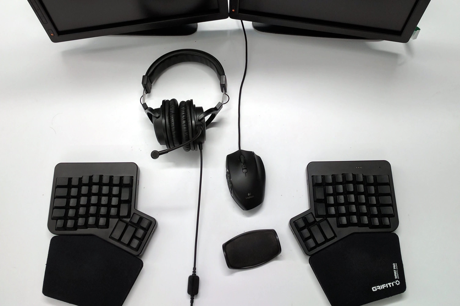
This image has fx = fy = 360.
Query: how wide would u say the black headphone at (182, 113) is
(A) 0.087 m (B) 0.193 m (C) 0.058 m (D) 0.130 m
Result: B
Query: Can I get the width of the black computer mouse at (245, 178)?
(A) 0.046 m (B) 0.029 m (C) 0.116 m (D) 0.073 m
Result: D
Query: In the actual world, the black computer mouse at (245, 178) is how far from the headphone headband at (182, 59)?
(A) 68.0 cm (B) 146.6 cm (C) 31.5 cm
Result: C
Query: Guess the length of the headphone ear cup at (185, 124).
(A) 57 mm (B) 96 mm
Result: B
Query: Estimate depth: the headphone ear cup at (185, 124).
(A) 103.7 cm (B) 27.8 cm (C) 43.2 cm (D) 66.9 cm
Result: D
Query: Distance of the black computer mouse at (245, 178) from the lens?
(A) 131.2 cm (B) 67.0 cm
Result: B
